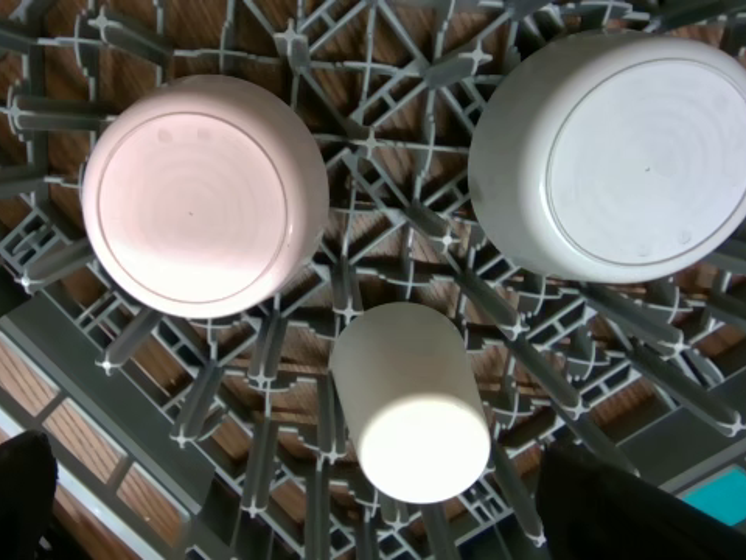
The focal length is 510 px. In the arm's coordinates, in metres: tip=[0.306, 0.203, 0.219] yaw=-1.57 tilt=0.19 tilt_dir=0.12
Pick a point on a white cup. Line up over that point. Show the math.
White cup: pixel (406, 383)
Where the gripper would land: (303, 272)
Offset right in the picture: about 0.045 m
Offset up in the picture: about -0.041 m
Picture right, in the arm's axes = (cos(yaw), sin(yaw)) = (cos(-1.57), sin(-1.57)) = (0.001, -1.000)
Picture up, in the arm's axes = (-sin(yaw), cos(yaw)) = (1.000, 0.001)
Move = offset right * picture right + offset up * picture up = 0.045 * (0.001, -1.000) + (-0.041) * (1.000, 0.001) = (-0.041, -0.045) m
Target = tip + move = (0.306, 0.203) + (-0.041, -0.045) = (0.265, 0.158) m
Length of the move = sqrt((-0.041)^2 + (-0.045)^2) = 0.061 m
Lined up before moving (within 0.02 m)? 0.061 >= 0.02, so no
